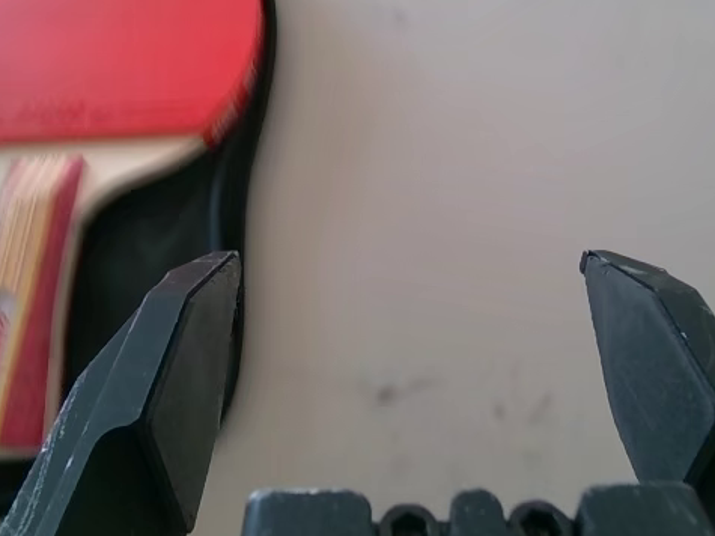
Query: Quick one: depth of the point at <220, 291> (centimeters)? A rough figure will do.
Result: The point at <220, 291> sits about 11 cm away.
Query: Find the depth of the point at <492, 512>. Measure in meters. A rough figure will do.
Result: Around 0.06 m.
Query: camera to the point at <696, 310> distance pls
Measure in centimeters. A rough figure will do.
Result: Roughly 9 cm.
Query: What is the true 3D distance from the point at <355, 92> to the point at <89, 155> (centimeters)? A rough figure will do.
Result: Somewhere around 11 cm.
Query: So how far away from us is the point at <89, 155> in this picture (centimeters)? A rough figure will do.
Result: About 21 cm from the camera.
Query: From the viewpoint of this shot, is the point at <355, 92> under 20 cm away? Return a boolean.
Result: False
